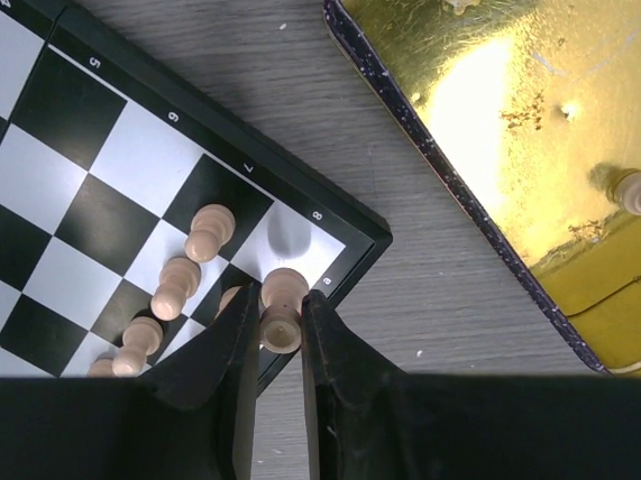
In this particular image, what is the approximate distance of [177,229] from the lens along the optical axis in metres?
0.185

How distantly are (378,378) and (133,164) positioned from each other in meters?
0.134

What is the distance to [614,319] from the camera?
0.671 ft

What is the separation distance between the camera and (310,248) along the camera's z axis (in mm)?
189

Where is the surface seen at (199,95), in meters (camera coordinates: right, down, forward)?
(-0.044, -0.052, 0.173)

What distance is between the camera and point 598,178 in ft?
0.640

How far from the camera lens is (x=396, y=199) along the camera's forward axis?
0.200m

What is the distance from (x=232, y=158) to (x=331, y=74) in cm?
4.8

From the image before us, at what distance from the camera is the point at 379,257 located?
0.630ft

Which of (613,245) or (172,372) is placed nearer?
(172,372)

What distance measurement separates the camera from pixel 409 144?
0.629ft

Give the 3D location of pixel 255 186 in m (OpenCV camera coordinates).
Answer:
(-0.024, -0.020, 0.179)

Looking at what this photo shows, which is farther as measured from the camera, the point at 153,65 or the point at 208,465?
the point at 153,65

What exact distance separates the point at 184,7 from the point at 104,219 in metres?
0.084

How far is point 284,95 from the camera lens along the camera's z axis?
0.183 metres

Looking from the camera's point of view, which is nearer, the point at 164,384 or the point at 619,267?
the point at 164,384

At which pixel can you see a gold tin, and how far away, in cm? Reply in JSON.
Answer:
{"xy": [514, 66], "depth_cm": 17.8}
